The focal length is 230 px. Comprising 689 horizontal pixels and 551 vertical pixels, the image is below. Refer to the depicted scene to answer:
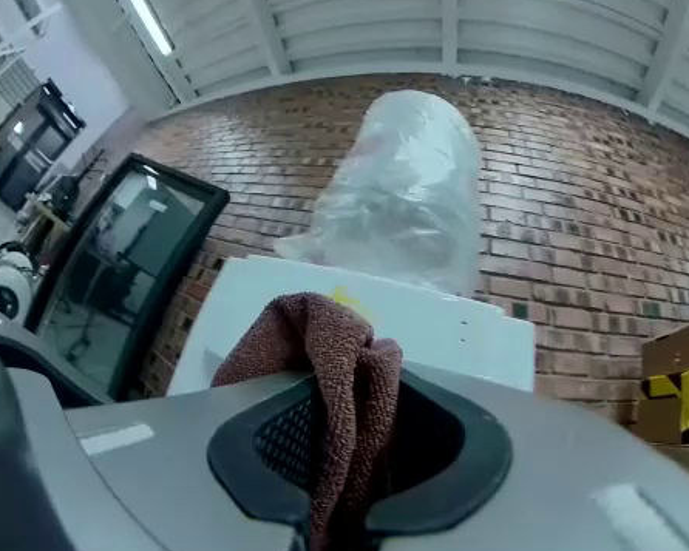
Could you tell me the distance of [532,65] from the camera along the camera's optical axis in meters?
0.98

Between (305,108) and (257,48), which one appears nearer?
(305,108)

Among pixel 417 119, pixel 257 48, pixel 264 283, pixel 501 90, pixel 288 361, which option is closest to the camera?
pixel 288 361

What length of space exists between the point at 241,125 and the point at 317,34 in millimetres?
1141

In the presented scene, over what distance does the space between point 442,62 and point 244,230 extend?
5.703 ft

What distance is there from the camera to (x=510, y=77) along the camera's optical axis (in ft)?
3.10

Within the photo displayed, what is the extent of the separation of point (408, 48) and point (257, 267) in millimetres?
2124

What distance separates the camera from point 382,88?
3.629ft

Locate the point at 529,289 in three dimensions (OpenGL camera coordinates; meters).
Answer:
(0.488, -0.050, -0.518)

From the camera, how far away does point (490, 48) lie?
1.04 meters

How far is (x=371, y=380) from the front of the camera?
80 millimetres

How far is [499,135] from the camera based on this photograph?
0.76 m

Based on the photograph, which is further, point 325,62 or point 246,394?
point 325,62

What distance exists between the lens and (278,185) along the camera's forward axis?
0.91 metres

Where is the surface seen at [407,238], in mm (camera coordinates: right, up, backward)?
(71, 42, -257)

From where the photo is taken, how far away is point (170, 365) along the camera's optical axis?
0.69 metres

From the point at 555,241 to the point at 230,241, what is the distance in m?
1.11

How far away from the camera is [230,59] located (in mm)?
1729

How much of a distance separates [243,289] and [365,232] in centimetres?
14.5

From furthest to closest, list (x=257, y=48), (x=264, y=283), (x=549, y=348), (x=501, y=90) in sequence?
(x=257, y=48)
(x=501, y=90)
(x=549, y=348)
(x=264, y=283)

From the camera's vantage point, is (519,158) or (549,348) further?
(519,158)

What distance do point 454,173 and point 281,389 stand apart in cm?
32.8

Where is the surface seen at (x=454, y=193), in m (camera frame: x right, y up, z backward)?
(0.147, 0.107, -0.277)
